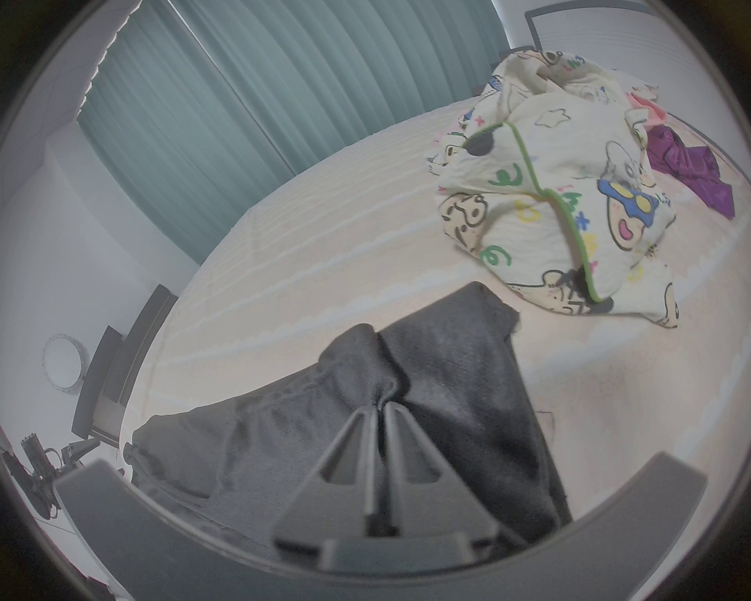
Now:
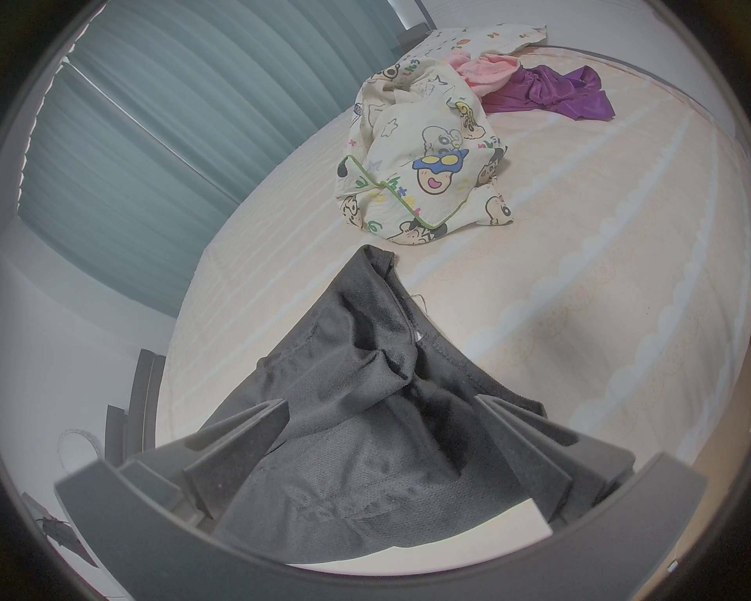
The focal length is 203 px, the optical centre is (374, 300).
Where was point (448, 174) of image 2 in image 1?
[641, 225]
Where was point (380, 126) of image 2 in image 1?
[531, 113]
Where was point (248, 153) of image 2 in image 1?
[320, 128]
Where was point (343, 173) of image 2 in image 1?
[481, 148]
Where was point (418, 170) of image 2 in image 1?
[608, 198]
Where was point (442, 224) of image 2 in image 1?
[609, 299]
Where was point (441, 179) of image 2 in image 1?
[633, 229]
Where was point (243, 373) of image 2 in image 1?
[228, 383]
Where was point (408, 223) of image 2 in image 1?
[559, 275]
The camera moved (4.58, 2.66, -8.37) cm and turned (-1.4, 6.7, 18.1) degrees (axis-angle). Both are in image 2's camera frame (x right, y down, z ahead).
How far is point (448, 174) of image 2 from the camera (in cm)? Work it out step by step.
In image 1: (641, 225)
Lens distortion: too large to triangulate
Depth by eye ~ 14.3 cm
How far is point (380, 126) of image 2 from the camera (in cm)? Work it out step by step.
In image 1: (531, 113)
Lens distortion: too large to triangulate
Depth by eye ~ 17.9 cm
